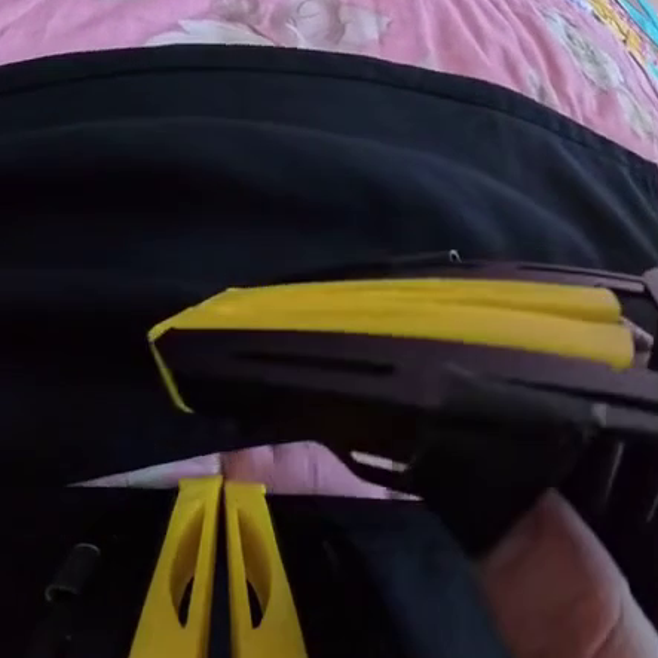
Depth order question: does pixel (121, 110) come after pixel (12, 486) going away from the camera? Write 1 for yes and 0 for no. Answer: 1
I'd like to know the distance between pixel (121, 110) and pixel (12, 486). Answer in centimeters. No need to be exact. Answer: 19 centimetres.
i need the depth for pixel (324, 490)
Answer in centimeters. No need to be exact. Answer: 18 centimetres.
